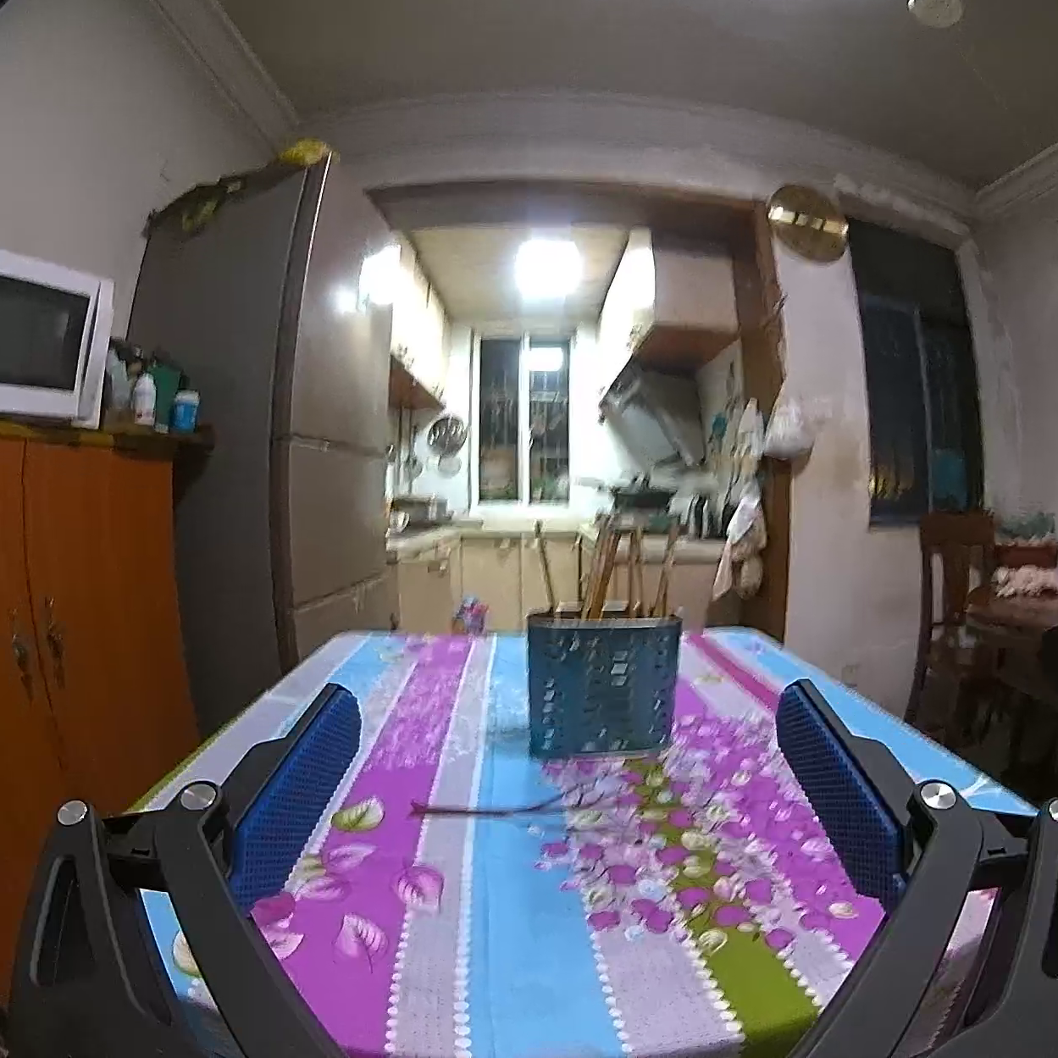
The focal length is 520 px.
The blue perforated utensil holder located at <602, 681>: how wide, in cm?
around 13.9 cm
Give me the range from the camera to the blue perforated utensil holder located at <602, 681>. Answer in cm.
around 47.0 cm
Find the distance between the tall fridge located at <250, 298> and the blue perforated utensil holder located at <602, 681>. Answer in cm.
around 108.4 cm
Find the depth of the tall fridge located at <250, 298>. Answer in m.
around 0.919 m
